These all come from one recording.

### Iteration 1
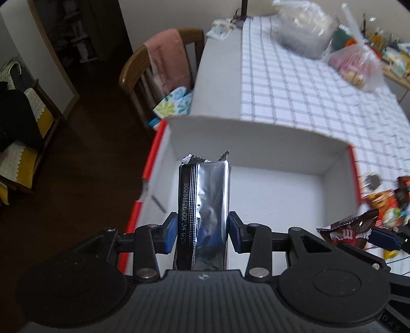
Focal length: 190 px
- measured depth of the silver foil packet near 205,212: 6 in
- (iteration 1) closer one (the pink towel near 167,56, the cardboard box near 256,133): the cardboard box

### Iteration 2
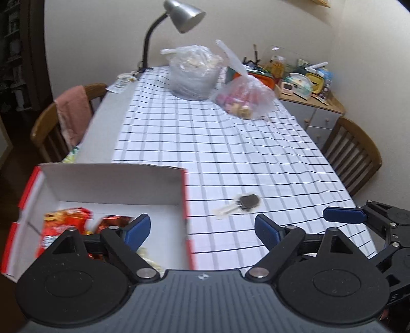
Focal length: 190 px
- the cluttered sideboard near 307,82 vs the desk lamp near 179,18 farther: the cluttered sideboard
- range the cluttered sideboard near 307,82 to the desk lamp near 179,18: 30 in
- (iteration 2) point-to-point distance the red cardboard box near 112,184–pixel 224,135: 15 in
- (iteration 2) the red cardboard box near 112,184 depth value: 12 in

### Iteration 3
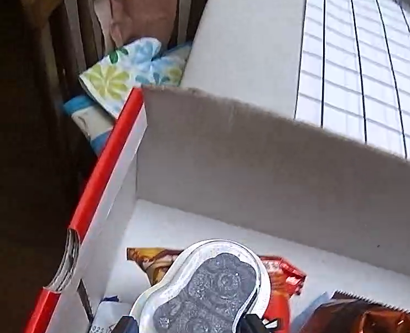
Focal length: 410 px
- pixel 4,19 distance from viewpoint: 63 in
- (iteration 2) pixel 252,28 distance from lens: 33 in
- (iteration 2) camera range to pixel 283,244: 3 in
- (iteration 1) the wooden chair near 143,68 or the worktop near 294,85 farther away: the wooden chair
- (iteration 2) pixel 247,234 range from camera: 14 in
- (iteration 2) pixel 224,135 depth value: 23 in
